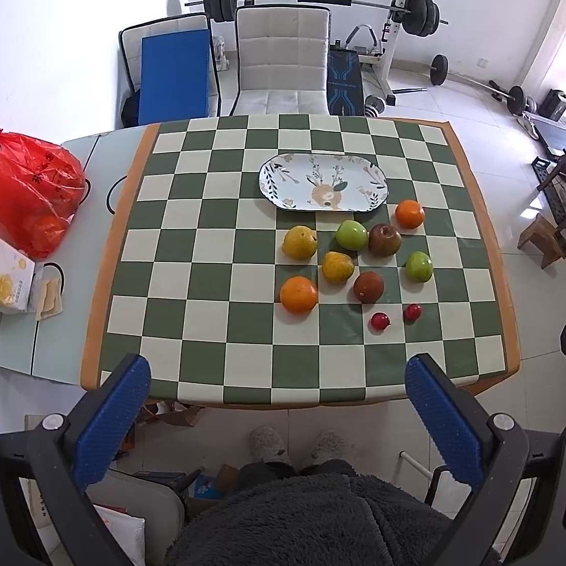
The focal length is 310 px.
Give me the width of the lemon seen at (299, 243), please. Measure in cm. Approximately 5.9 cm
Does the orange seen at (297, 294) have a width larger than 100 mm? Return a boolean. False
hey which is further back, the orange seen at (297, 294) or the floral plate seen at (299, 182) The floral plate
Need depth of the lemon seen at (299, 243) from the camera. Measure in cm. Approximately 53.3 cm
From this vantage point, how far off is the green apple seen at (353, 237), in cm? Approximately 54.8 cm
